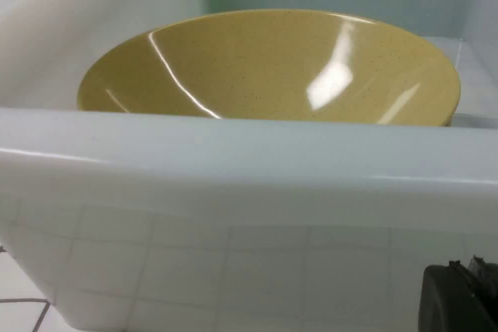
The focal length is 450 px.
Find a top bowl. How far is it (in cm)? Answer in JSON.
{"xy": [304, 65], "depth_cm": 35.0}
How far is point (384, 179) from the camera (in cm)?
11.5
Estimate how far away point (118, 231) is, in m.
0.165
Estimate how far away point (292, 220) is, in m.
0.123
